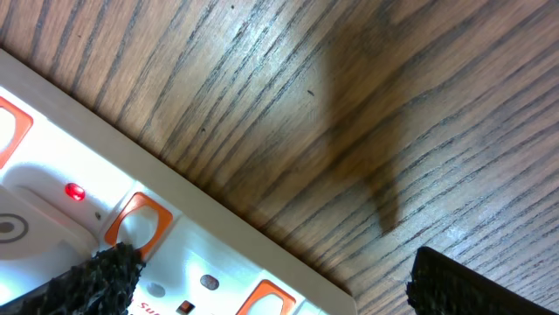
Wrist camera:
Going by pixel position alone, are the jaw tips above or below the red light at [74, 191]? Below
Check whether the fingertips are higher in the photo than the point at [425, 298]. Yep
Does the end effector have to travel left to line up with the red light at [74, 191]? Yep
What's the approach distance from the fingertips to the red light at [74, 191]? ~0.3 inches
